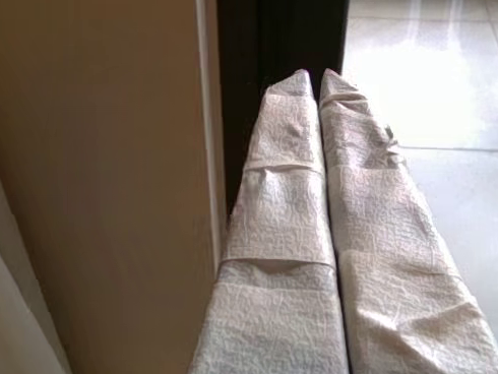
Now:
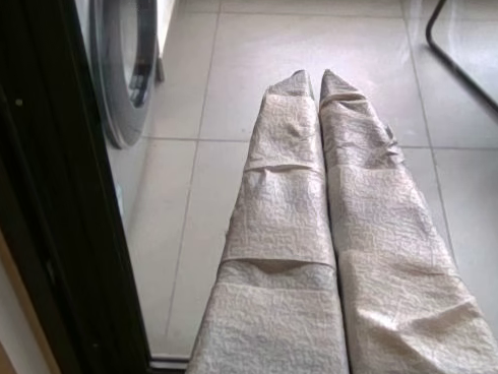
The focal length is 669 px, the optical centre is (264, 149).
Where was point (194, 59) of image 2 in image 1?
hidden
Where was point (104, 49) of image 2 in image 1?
hidden
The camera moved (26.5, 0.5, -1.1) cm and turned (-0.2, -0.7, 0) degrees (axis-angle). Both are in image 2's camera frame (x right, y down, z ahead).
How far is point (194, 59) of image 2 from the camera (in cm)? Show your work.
In image 1: hidden, so can't triangulate
Estimated depth ≈ 169.4 cm
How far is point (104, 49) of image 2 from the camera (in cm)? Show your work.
In image 1: hidden, so can't triangulate
Estimated depth ≈ 97.7 cm
